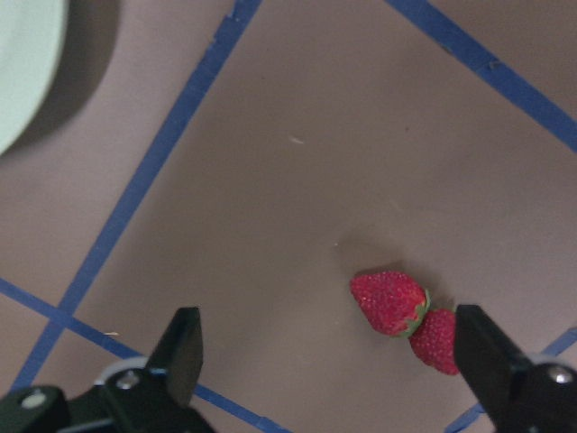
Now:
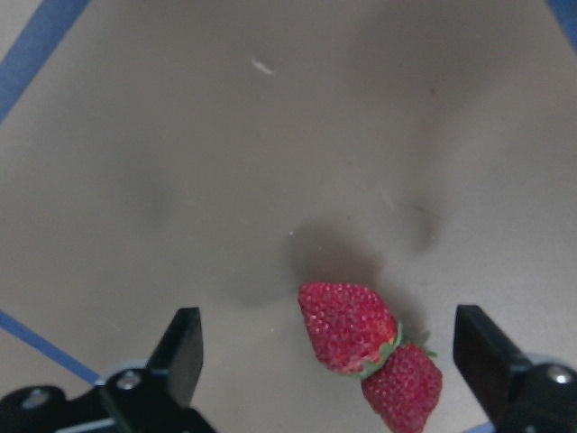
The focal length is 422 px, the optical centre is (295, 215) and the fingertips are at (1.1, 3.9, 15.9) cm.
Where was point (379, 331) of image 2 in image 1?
[412, 297]
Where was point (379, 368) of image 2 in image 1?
[419, 325]
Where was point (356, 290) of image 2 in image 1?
[390, 274]
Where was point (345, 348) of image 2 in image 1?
[391, 313]
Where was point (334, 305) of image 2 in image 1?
[376, 286]
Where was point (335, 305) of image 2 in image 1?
[377, 286]
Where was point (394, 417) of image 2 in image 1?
[439, 359]
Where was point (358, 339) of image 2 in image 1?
[398, 305]
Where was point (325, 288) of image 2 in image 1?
[368, 277]
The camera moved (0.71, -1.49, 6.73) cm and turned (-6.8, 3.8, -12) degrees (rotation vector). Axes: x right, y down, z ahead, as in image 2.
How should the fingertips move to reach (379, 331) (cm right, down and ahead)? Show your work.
Same point in image 1: (412, 297)
Lens distortion: small
With the camera's turn undone = (412, 297) rotated by (6.8, -3.8, 12) degrees = (367, 264)
Shift in y = 264 - 331 = -67 px
Pixels from centre = 264 - 215 = 49 px
Depth = (focal length × move down - pixels from centre × move ahead) / shift = (422 × (-1.49) - 49 × 6.73) / (-67) = (-628.78 - 329.77) / (-67) = -958.55 / (-67) = 14.3 cm
Right of the camera = (x - centre x) × depth / focal length = (379 - 295) × 14.3 / 422 = 2.8 cm
Down from the camera = (y - centre y) × depth / focal length = (331 - 215) × 14.3 / 422 = 3.9 cm
Offset = (right, down, depth) - fingertips = (2.8, 3.9, 14.3) - (1.1, 3.9, 15.9) = (1.7, 0.0, -1.6) cm
Would the fingertips close on that exact spot? yes
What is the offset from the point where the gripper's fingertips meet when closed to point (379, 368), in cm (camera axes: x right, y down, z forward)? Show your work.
Same point in image 1: (419, 325)
Lens distortion: small
With the camera's turn undone = (419, 325) rotated by (6.8, -3.8, 12) degrees = (367, 291)
Shift in y = 291 - 368 = -77 px
Pixels from centre = 291 - 215 = 76 px
Depth = (focal length × move down - pixels from centre × move ahead) / shift = (422 × (-1.49) - 76 × 6.73) / (-77) = (-628.78 - 511.48) / (-77) = -1140.26 / (-77) = 14.8 cm
Right of the camera = (x - centre x) × depth / focal length = (379 - 295) × 14.8 / 422 = 2.9 cm
Down from the camera = (y - centre y) × depth / focal length = (368 - 215) × 14.8 / 422 = 5.4 cm
Offset = (right, down, depth) - fingertips = (2.9, 5.4, 14.8) - (1.1, 3.9, 15.9) = (1.8, 1.5, -1.1) cm
Would the fingertips close on that exact spot? maybe
